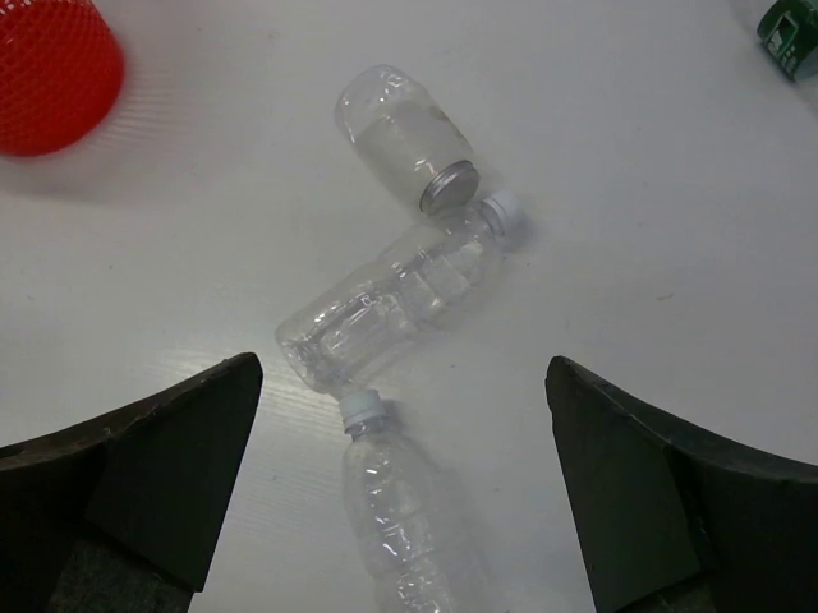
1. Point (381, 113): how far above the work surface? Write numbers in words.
Six centimetres.
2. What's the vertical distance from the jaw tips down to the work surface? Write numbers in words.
Twenty-five centimetres.
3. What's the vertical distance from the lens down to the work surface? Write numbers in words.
Thirty-nine centimetres.
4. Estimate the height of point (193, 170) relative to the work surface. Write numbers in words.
Zero centimetres.
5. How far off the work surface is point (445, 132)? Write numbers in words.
Six centimetres.
